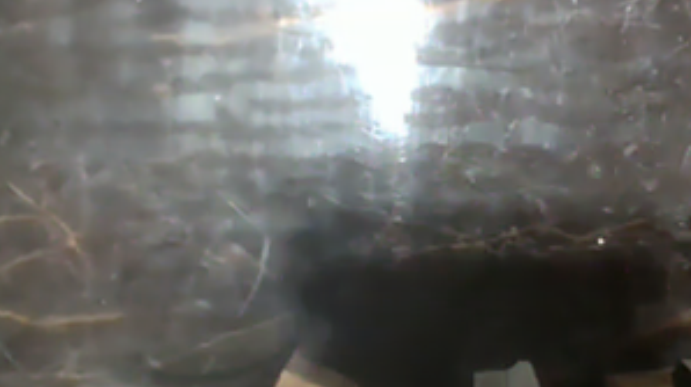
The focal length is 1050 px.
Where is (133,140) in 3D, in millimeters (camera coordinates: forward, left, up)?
(269, 53, 14)

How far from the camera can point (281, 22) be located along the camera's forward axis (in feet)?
0.87

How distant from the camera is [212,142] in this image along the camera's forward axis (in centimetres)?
26.9

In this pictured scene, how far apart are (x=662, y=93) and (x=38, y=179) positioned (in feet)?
0.52

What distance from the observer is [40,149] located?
0.884ft

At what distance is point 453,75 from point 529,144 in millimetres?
27

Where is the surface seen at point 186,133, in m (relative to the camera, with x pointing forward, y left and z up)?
(0.269, 0.040, 0.015)

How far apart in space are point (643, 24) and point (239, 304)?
0.13 m

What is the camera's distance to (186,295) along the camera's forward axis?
0.889 ft

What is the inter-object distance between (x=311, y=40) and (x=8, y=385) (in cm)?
11.5

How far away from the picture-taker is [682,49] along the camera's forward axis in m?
0.27

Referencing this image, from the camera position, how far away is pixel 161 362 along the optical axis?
27.2cm

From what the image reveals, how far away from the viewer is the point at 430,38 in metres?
0.27

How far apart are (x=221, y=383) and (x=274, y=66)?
0.269 feet

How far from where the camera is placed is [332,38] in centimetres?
26.6

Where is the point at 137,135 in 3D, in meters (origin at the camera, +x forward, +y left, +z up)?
(0.269, 0.052, 0.015)

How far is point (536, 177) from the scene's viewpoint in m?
0.27
